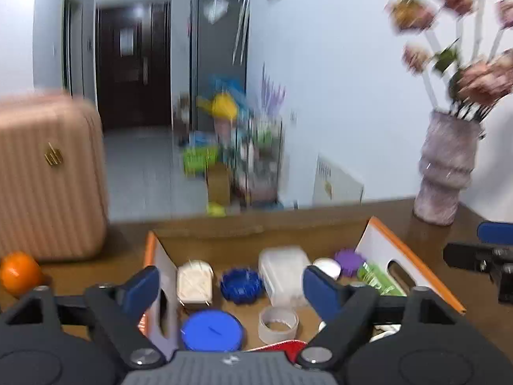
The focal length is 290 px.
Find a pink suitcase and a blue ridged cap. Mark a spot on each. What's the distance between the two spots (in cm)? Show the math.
Pink suitcase: pixel (17, 179), depth: about 32.7 cm
Blue ridged cap: pixel (241, 285), depth: about 36.3 cm
Offset in the image plane: about 33.8 cm
Depth offset = 36.3 - 32.7 = 3.6 cm
Distance = sqrt(offset in the image plane^2 + depth offset^2) = sqrt(33.8^2 + 3.6^2) = 34.0 cm
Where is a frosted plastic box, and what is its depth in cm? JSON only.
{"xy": [283, 274], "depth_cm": 35.5}
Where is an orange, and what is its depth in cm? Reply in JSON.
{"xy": [19, 272], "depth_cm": 31.2}
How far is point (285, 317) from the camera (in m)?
0.33
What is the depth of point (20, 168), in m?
0.32
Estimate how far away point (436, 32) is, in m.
0.65
